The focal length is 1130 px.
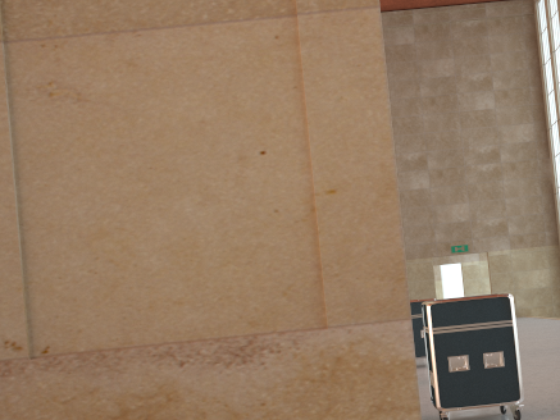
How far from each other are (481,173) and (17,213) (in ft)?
180

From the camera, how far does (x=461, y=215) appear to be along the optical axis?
61.0 meters

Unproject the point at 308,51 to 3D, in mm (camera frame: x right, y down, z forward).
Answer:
(190, -1037, 7500)

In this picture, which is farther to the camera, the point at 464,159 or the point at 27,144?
the point at 464,159

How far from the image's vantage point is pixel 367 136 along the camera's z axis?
24.4 ft

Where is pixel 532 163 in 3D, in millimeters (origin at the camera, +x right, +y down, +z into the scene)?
(13737, -2562, 60886)

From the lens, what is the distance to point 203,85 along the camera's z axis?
7561 mm

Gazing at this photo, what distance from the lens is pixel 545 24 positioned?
195 ft

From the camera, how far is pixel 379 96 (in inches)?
293

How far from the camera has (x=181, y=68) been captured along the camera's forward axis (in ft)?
24.9

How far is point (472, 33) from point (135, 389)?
186ft

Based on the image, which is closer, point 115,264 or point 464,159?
point 115,264

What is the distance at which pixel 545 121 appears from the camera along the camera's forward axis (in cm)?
6102

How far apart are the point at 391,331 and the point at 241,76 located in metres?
1.94

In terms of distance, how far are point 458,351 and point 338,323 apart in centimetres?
630

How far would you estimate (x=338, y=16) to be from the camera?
295 inches

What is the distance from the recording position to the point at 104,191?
24.8ft

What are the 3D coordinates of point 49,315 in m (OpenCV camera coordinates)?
(-1.48, 0.69, 7.51)

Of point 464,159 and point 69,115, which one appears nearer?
point 69,115

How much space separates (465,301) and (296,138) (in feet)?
21.1

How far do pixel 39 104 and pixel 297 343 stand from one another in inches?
90.7
